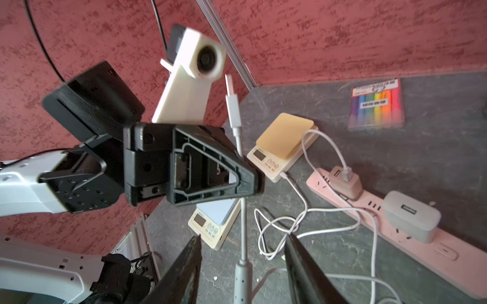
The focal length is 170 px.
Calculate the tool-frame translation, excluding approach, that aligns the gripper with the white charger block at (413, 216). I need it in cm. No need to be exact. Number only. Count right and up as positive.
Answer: 19, -6
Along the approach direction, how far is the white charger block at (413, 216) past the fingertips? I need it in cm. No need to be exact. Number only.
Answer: 8
